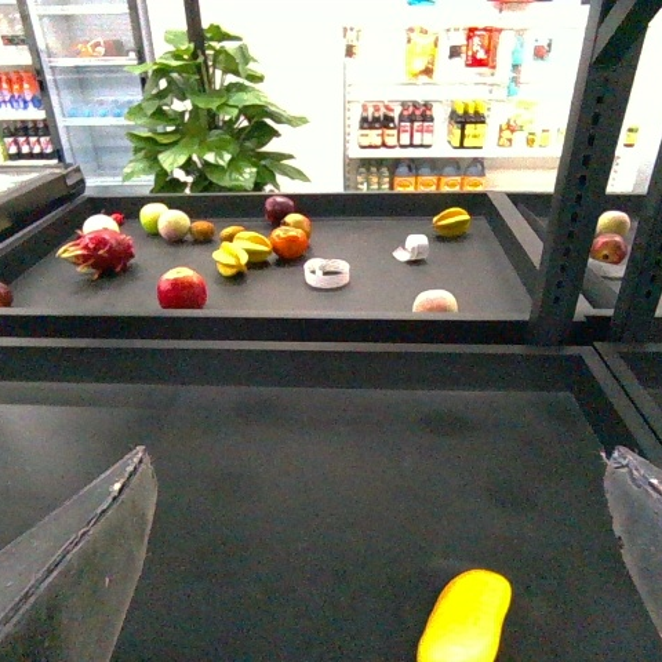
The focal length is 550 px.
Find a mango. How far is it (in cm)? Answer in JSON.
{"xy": [468, 618], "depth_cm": 47.7}
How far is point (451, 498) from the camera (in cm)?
65.1
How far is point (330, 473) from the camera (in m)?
0.69
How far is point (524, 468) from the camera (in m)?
0.69
